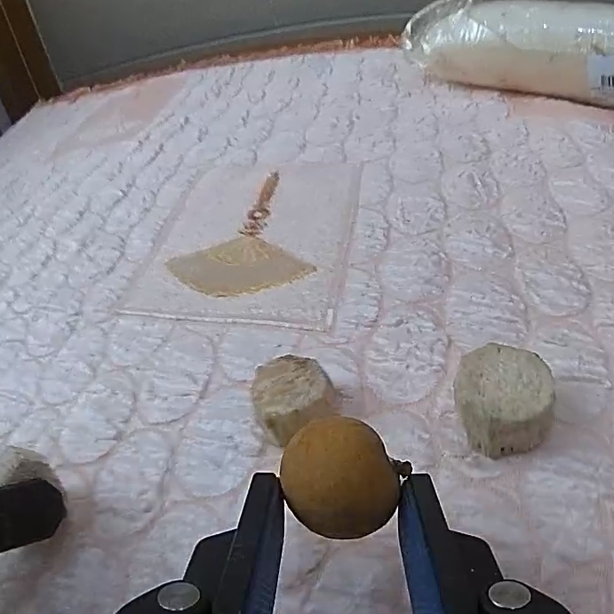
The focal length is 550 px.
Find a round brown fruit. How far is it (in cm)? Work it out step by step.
Location: (338, 474)
Edge pixels: (309, 423), (366, 535)
Apparent size = √((366 − 309)² + (535 − 423)²) = 126 px
Actual size ≈ 2.6 cm
Distance from the camera = focal length × actual size ÷ apparent size = 550 × 2.6 ÷ 126 = 11.3 cm
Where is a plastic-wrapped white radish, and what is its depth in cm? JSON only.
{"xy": [590, 52], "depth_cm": 26.3}
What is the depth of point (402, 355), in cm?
19.0
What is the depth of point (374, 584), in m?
0.14
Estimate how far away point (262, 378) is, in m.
0.17
